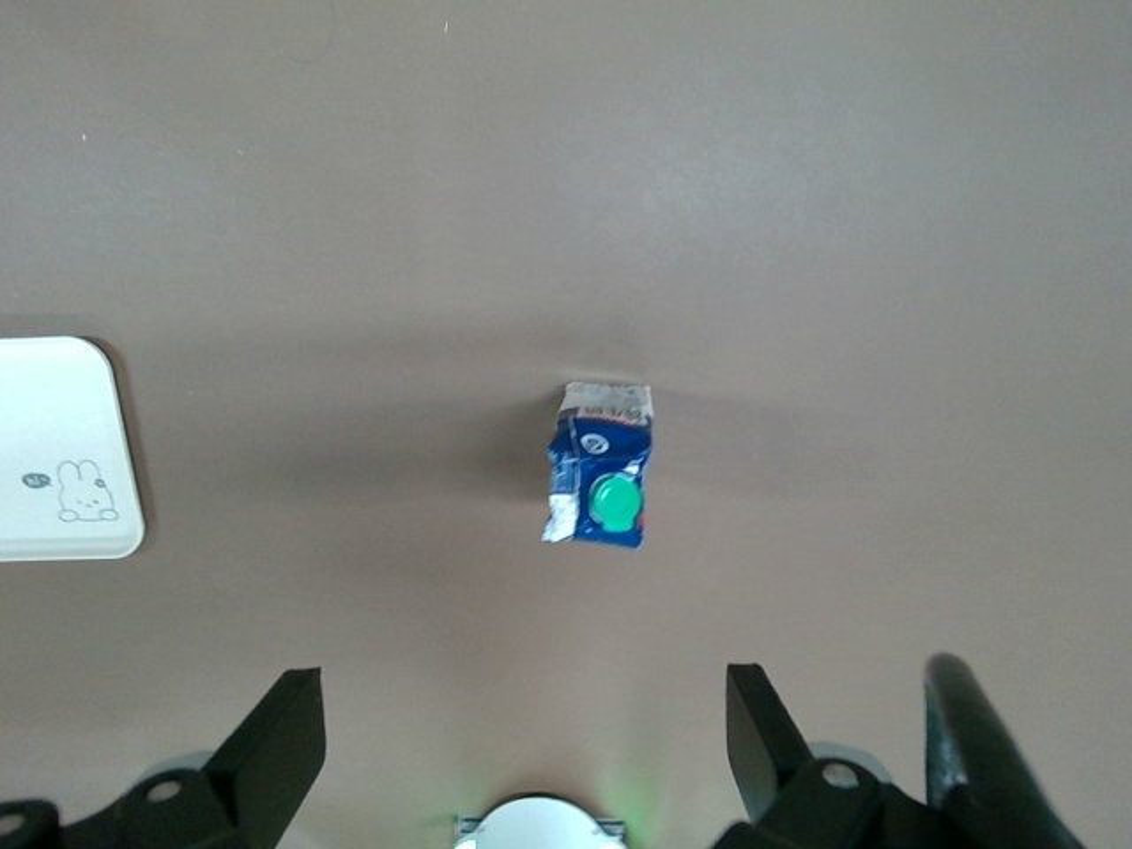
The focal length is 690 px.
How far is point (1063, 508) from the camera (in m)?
0.635
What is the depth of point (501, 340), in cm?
61.4
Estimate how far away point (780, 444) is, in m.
0.629
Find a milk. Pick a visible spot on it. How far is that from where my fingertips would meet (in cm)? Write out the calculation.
Where the fingertips would meet: at (525, 676), depth: about 16.4 cm
Milk: at (602, 487), depth: about 43.5 cm
Ahead = object depth - fingertip depth = 43.5 - 16.4 = 27.1 cm
Right of the fingertips: about 3.1 cm
Down from the fingertips: about -2.2 cm
Distance = sqrt(ahead^2 + right^2 + down^2) = sqrt(27.1^2 + 3.1^2 + (-2.2)^2) = 27.4 cm
